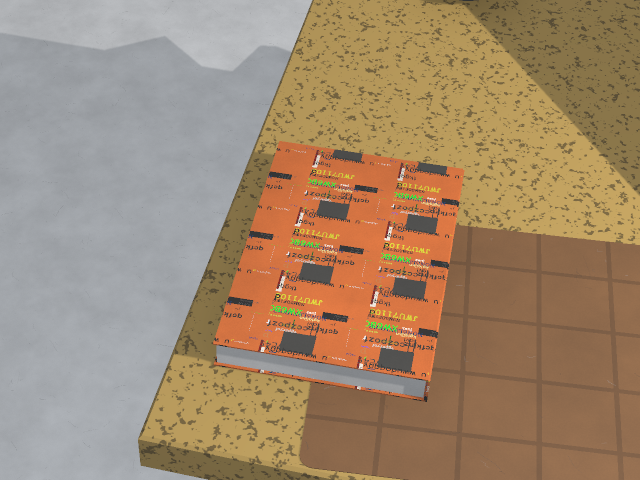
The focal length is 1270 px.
Pixel (x=251, y=321) has a depth from the camera of 0.75m.
Between pixel (x=114, y=318) and the book seen at (x=344, y=272), the nearer to the camera turns out to be the book seen at (x=344, y=272).
The picture puts pixel (x=98, y=340) at a depth of 1.61m.
